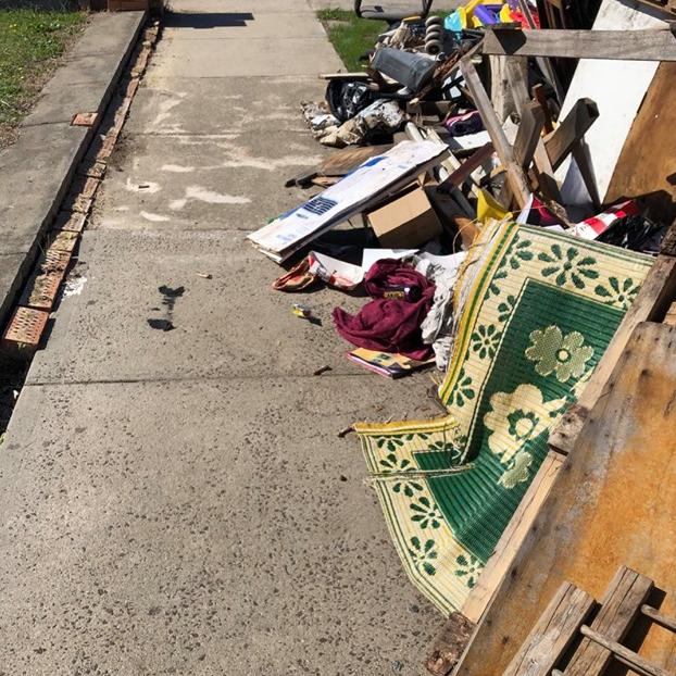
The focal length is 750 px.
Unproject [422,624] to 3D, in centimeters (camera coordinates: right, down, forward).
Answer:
(32, 110, 286)

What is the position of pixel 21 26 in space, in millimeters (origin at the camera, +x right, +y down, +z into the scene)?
(-3957, -3889, 9312)

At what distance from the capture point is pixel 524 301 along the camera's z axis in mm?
3480

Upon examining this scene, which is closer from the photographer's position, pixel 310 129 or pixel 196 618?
pixel 196 618

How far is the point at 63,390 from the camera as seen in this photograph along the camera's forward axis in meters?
3.92

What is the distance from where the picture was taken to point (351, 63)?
8.81 metres

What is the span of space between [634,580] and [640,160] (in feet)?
10.2

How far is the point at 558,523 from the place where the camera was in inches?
89.3

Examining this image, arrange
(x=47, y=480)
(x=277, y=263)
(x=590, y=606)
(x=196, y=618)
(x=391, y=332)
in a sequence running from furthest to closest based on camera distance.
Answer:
(x=277, y=263)
(x=391, y=332)
(x=47, y=480)
(x=196, y=618)
(x=590, y=606)

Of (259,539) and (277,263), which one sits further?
(277,263)

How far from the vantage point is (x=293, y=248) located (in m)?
4.96

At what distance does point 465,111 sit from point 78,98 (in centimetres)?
379

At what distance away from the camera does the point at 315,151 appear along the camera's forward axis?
265 inches

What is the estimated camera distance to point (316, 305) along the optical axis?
4.67 m

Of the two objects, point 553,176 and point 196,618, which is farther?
point 553,176

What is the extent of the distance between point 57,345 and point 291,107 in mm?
4353

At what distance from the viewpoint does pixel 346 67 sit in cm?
872

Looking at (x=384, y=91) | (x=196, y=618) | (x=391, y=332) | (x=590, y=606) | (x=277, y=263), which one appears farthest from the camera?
(x=384, y=91)

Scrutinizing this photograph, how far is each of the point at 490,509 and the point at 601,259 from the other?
123cm

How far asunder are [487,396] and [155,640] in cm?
178

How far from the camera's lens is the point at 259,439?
12.0ft

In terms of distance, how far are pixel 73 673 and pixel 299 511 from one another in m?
1.08

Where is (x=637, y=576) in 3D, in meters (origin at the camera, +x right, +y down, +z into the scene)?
(0.82, 0.65, 2.03)
